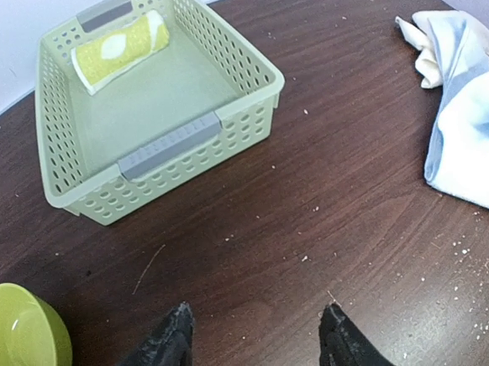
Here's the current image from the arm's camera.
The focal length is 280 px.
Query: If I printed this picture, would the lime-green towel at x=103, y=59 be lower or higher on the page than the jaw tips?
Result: higher
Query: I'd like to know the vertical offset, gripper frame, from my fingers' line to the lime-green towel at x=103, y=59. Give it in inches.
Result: up 3.6 in
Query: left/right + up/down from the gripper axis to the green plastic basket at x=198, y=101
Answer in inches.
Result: left 2.5 in, up 1.3 in
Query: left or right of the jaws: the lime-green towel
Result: left
